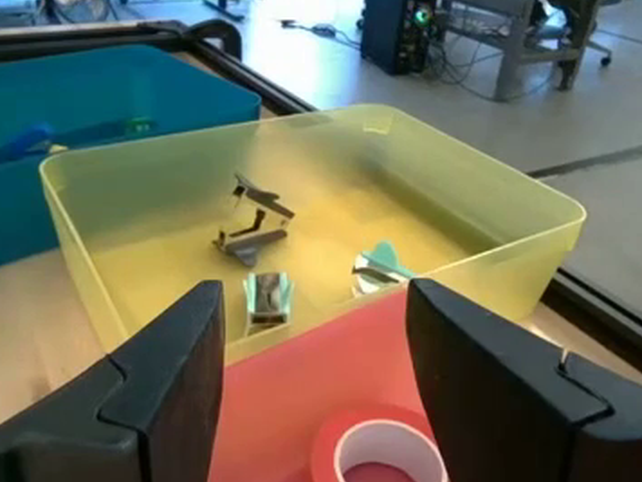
What's the depth to the point at (130,82)?
A. 43 inches
B. 21 inches
Answer:
B
What is the depth value of the point at (581,38)?
A. 17 inches
B. 34 inches
C. 137 inches
D. 68 inches
Answer:
C
Identify the one closer to the camera: the point at (514,24) or the point at (13,134).
A. the point at (13,134)
B. the point at (514,24)
Answer:
A
Let me know how far beyond the point at (561,230) the point at (134,201) sits along the viewing direction.
A. 9 inches
B. 4 inches
C. 2 inches
D. 18 inches
Answer:
C
